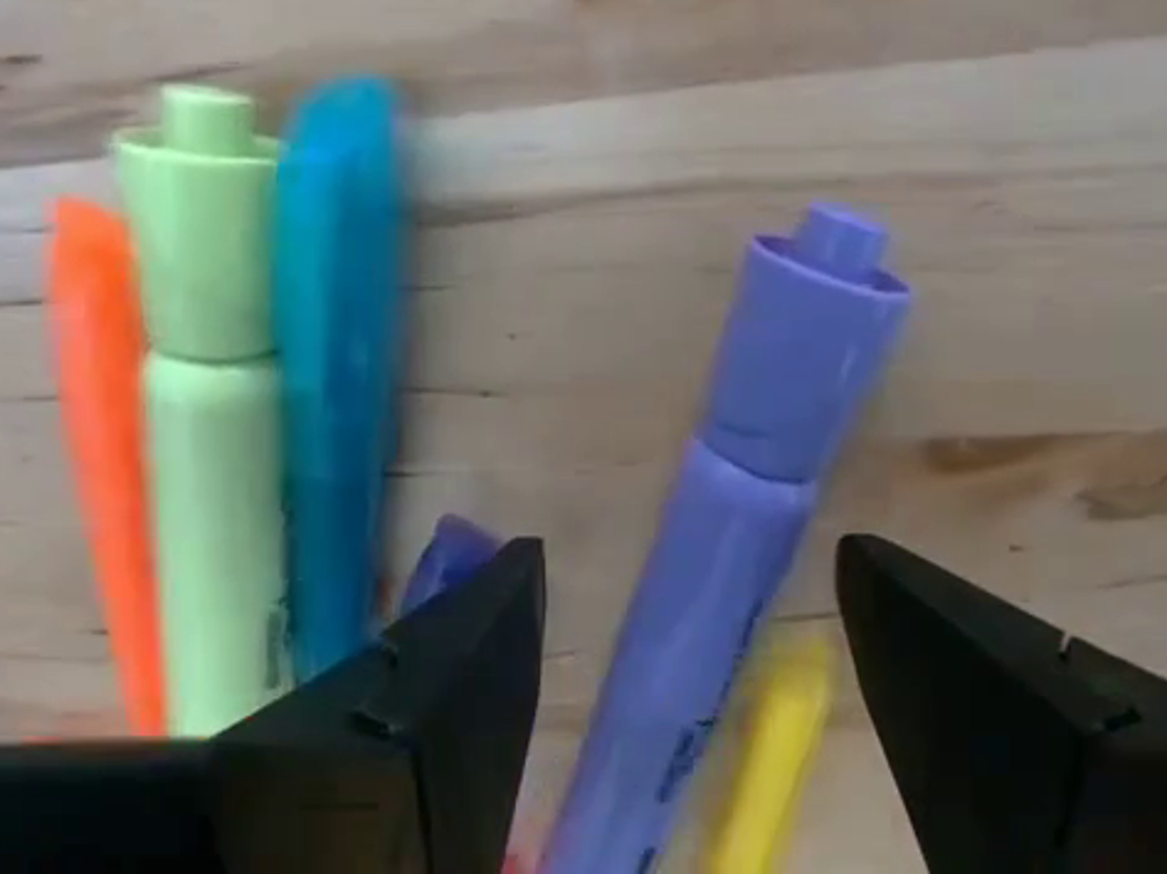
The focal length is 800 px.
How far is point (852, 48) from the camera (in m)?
0.09
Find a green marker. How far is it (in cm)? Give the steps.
Location: (196, 161)
Endpoints: (146, 414), (276, 402)
Size in pixels = √((276 - 146)² + (414 - 402)²) = 131 px
Physical size ≈ 1.5 cm
Distance from the camera = focal length · physical size / size in pixels = 800 · 1.5 / 131 = 9.2 cm
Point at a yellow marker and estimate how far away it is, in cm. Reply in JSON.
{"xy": [798, 680], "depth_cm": 11.8}
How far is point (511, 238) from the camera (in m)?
0.10
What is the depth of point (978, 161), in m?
0.09
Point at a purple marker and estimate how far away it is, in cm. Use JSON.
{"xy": [820, 309], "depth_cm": 8.5}
